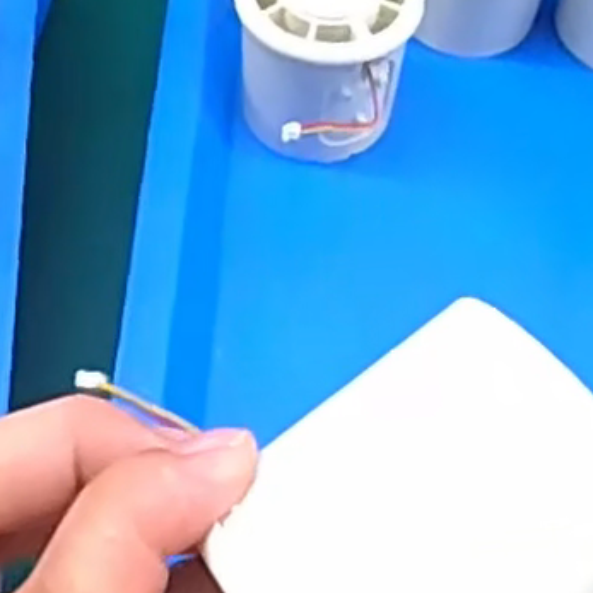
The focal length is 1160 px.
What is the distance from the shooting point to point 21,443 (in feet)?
0.576

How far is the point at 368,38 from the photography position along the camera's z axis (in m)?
0.348

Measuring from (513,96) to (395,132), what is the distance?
47 millimetres

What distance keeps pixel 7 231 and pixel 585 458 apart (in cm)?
21.3

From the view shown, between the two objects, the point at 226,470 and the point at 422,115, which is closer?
the point at 226,470

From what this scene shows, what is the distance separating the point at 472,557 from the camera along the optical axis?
6.48 inches

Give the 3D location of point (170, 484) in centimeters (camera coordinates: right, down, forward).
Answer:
(-1.8, 2.6, 16.3)

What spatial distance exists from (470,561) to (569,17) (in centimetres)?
29.2

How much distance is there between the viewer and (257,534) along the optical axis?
167 mm

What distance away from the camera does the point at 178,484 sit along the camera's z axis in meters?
0.163

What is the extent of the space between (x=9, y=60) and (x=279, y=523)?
250mm

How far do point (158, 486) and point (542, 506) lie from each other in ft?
0.176

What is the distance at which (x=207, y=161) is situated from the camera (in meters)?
0.365

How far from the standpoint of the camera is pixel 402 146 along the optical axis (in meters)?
0.405

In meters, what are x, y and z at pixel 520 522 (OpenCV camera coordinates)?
(0.031, 0.031, 0.166)

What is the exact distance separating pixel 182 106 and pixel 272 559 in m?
0.222

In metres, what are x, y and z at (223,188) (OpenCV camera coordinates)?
(-0.024, -0.035, 0.374)

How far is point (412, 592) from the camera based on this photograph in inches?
6.40

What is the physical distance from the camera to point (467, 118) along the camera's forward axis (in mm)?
414
